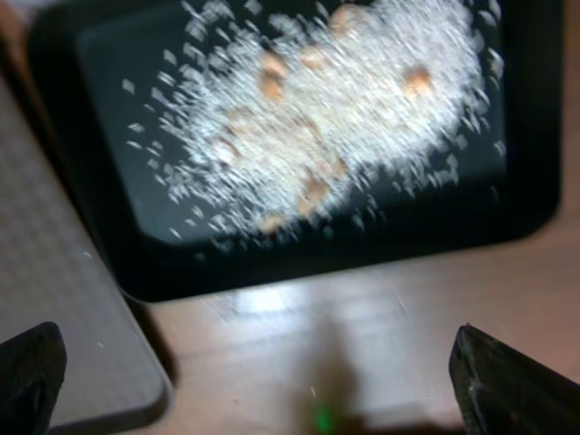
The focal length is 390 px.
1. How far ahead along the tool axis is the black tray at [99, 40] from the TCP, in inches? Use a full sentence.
In the gripper's forward direction, the gap from the tips to the black tray at [99, 40] measures 7.7 inches.
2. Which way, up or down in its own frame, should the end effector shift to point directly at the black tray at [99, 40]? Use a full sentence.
For pointing at the black tray at [99, 40], the required vertical shift in the gripper frame is up.
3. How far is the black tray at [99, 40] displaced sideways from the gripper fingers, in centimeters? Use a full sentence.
The TCP must translate sideways to align with the black tray at [99, 40], by 9.7 centimeters to the left.
